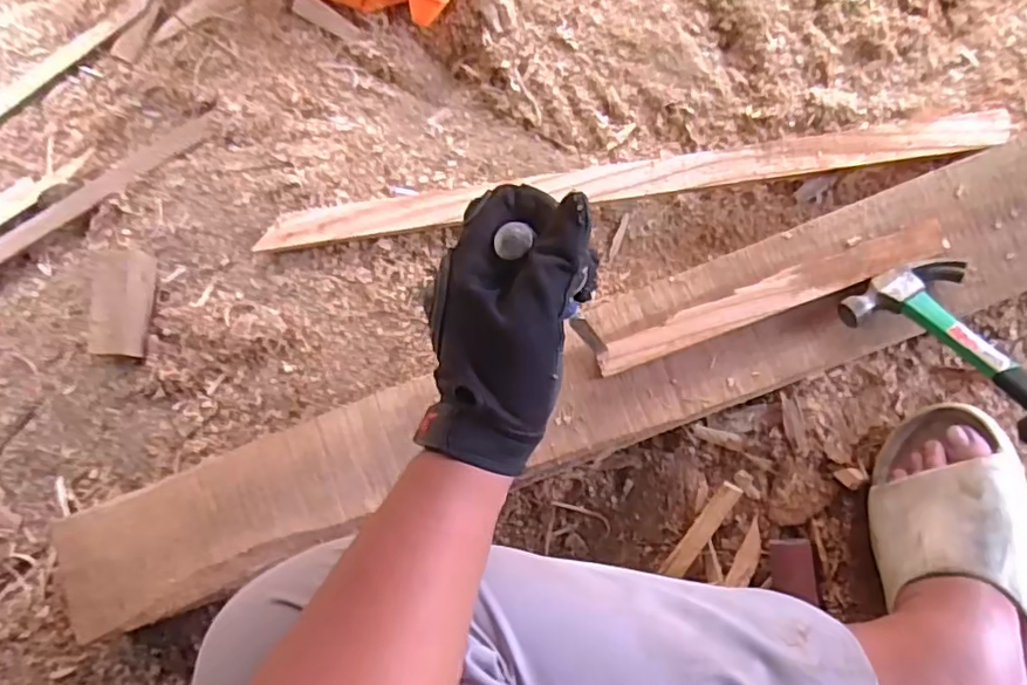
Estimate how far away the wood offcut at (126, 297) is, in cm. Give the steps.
Edge pixels: (126, 249), (117, 357)
Actual span ~ 10.7 cm
Span in pixels = sqrt((126 - 117)**2 + (357 - 249)**2) = 108 px
Focal length ~ 660 px
Depth = focal length * actual span / span in pixels = 660 * 10.7 / 108 = 65.4 cm
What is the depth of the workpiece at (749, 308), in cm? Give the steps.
Edge pixels: (596, 359), (942, 231)
Actual span ~ 30.7 cm
Span in pixels = sqrt((942 - 596)**2 + (359 - 231)**2) = 369 px
Depth = focal length * actual span / span in pixels = 660 * 30.7 / 369 = 54.9 cm
